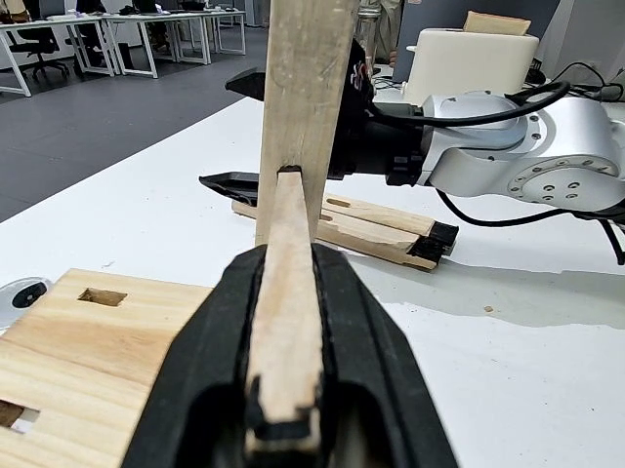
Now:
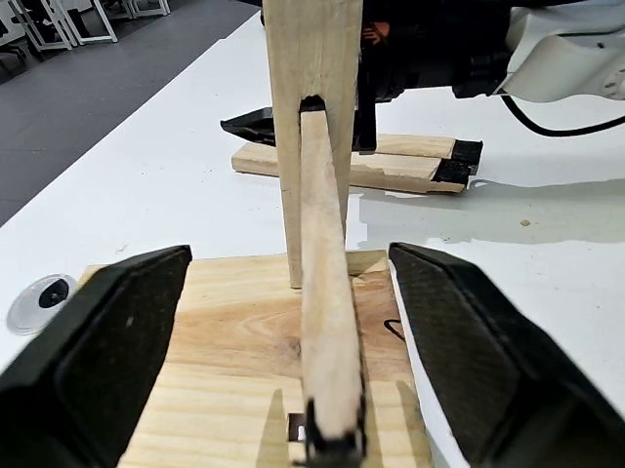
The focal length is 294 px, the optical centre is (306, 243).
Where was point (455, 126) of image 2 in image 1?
[437, 209]
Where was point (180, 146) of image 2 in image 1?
[188, 181]
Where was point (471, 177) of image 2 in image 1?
[443, 257]
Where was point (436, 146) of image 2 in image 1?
[416, 223]
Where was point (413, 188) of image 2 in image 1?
[390, 257]
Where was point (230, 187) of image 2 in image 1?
[225, 226]
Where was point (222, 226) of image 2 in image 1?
[208, 260]
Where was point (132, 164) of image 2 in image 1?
[140, 189]
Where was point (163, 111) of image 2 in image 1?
[182, 148]
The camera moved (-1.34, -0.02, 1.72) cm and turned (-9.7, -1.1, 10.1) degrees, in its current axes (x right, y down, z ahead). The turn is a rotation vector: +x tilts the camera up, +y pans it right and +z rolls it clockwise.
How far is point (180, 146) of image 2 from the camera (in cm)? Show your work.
In image 1: (188, 181)
Lens distortion: small
With the camera's turn undone = (188, 181) rotated by (9.7, 1.1, -10.1) degrees = (175, 150)
Disparity in x = 175 - 180 = -5 px, too small to triangulate
Depth ≈ 44.0 cm
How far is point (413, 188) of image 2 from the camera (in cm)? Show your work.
In image 1: (390, 257)
Lens distortion: small
With the camera's turn undone = (390, 257) rotated by (9.7, 1.1, -10.1) degrees = (394, 191)
Disparity in x = 394 - 413 = -19 px
Pixels from centre = 394 - 306 = 88 px
Depth = (focal length · move right - pixels from centre · move ahead) / disparity = (294 · (-1.34) - 88 · 1.72) / (-19) = (-393.96 - 151.36) / (-19) = -545.32 / (-19) = 28.7 cm
